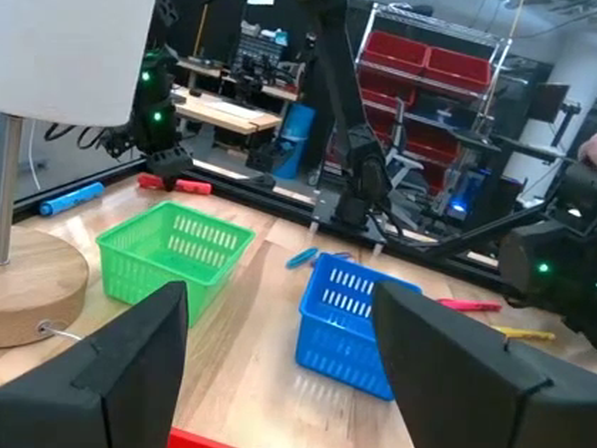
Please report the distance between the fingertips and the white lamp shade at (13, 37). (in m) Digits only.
0.243
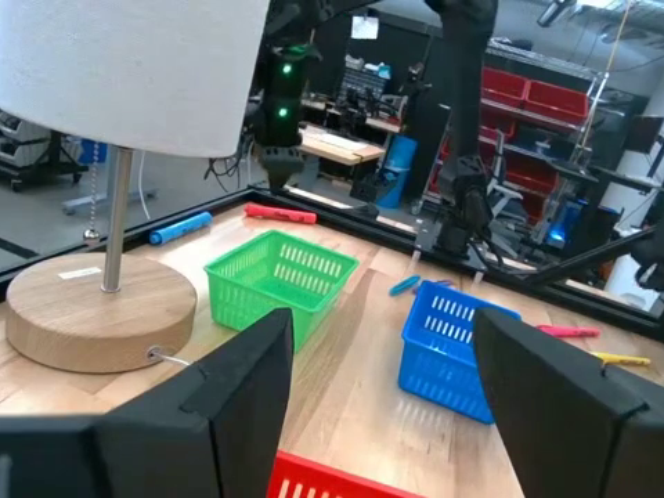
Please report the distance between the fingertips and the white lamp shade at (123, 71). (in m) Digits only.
0.242
